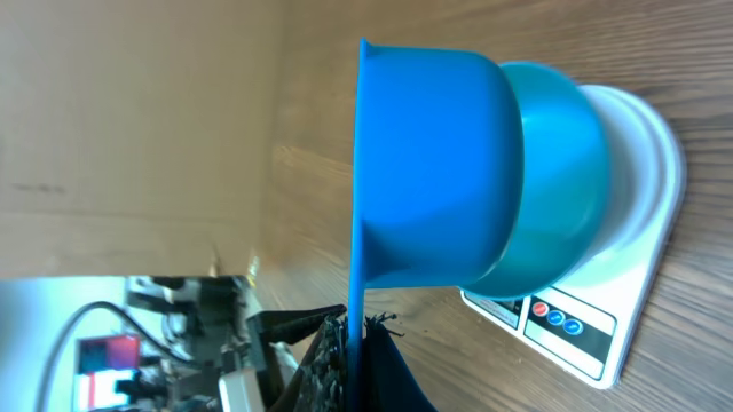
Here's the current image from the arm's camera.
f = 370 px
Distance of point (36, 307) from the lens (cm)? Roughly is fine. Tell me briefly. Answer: 237 cm or so.
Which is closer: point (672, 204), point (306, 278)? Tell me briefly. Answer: Point (672, 204).
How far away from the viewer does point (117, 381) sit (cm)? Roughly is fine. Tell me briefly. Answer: 222 cm, roughly.
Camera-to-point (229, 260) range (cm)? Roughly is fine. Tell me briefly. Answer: Looks like 101 cm.
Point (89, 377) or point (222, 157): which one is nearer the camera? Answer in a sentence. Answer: That would be point (222, 157).
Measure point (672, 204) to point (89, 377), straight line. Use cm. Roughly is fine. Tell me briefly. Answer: Approximately 304 cm.
